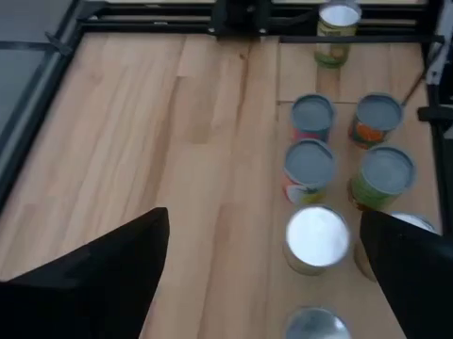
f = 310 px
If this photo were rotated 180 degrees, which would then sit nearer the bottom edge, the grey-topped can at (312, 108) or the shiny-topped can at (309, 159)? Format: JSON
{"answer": "the grey-topped can"}

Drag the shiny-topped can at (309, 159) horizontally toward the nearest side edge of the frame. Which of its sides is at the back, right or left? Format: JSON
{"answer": "left"}

